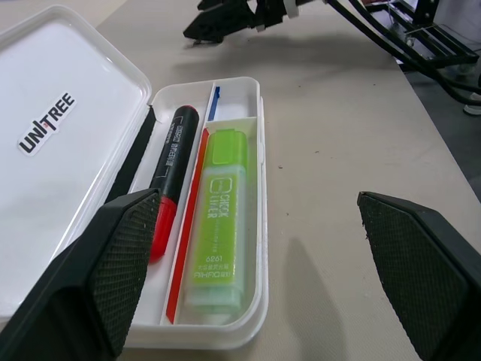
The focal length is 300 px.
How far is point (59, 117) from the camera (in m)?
0.166
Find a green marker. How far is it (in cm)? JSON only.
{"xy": [216, 277], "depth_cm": 11.9}
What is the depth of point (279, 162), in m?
0.179
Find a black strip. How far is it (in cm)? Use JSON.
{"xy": [125, 174], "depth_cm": 18.0}
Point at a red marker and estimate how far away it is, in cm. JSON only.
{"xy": [169, 174], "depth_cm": 16.3}
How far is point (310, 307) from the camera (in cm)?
11.8
